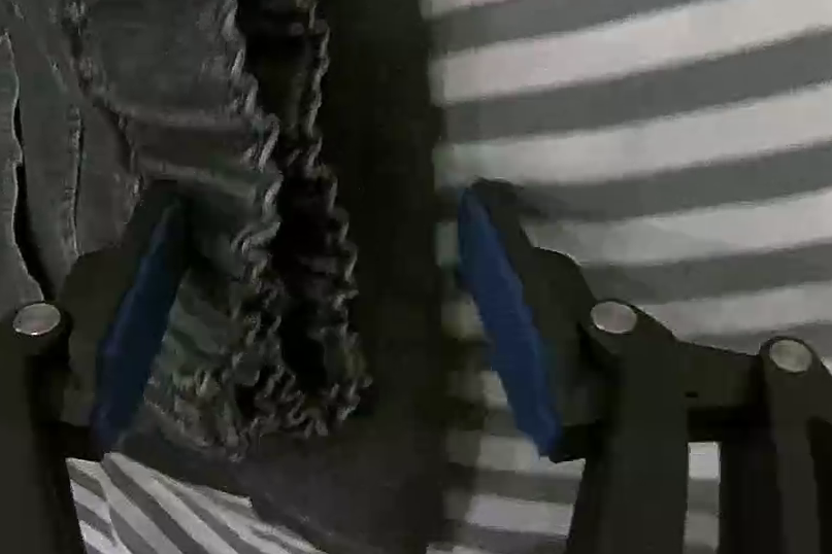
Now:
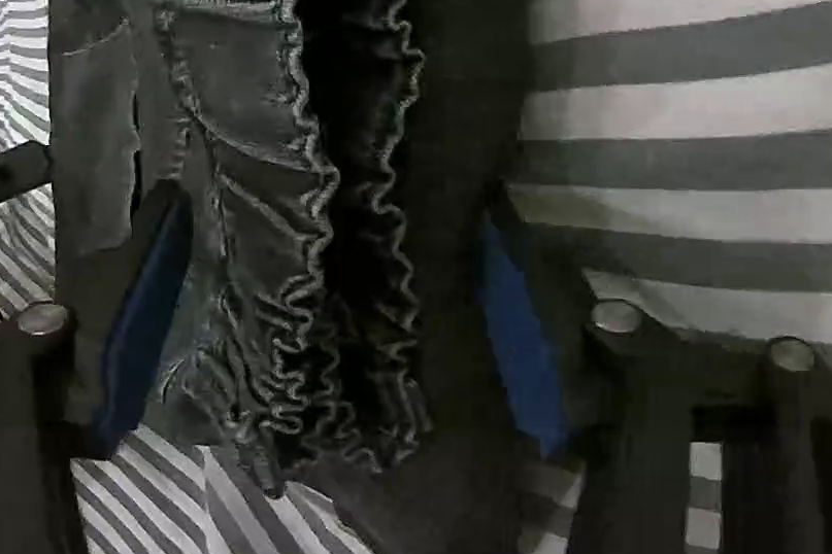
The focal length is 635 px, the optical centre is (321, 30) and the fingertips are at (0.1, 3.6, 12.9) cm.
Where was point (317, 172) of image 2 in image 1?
[256, 130]
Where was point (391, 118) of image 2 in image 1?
[309, 87]
